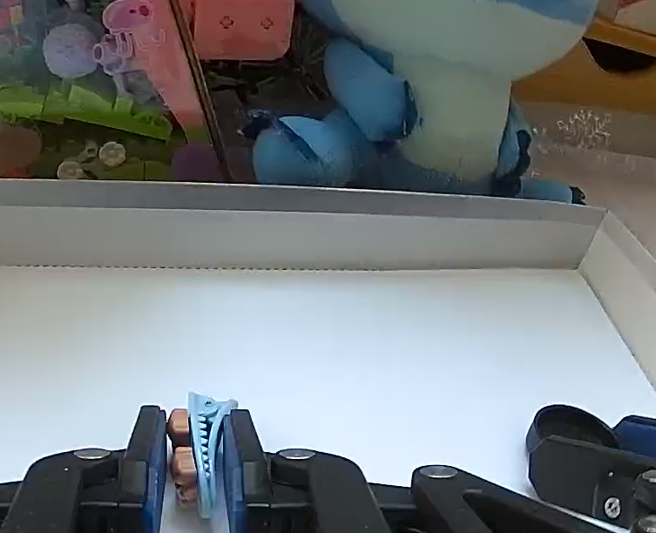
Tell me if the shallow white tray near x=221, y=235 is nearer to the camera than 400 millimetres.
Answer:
Yes.
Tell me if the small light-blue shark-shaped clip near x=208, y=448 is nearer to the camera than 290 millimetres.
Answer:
Yes.
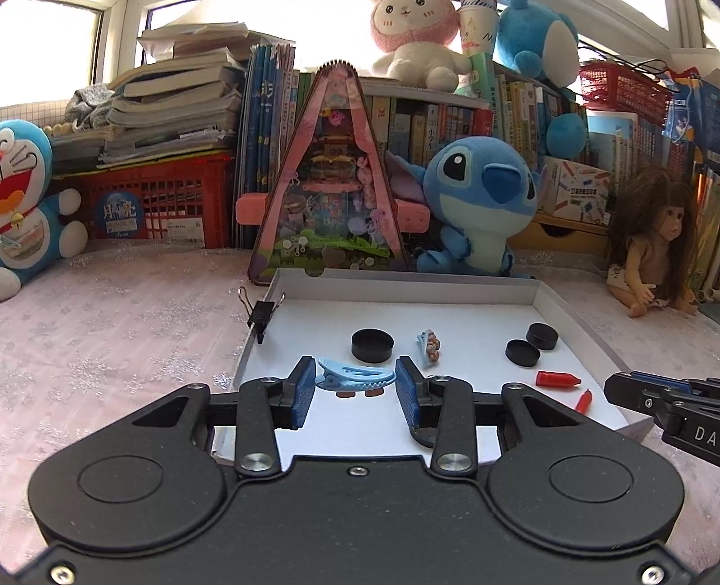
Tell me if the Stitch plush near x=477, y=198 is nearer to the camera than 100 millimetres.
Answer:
No.
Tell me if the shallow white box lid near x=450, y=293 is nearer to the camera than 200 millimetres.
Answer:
No.
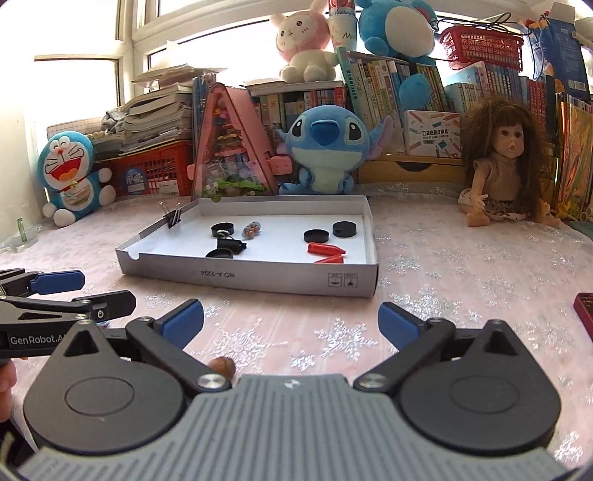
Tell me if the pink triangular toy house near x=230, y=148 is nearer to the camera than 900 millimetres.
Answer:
Yes.
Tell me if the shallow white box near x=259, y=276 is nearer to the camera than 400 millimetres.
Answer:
Yes.
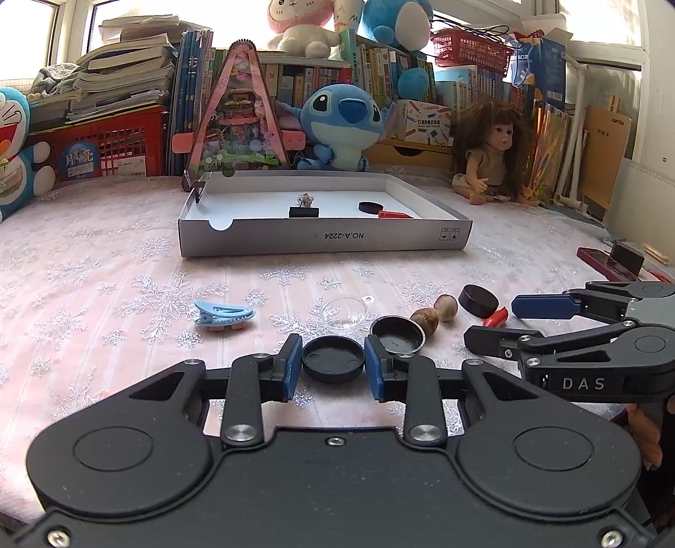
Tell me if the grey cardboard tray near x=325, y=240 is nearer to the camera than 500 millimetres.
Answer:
Yes.
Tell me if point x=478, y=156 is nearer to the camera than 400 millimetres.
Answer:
No.
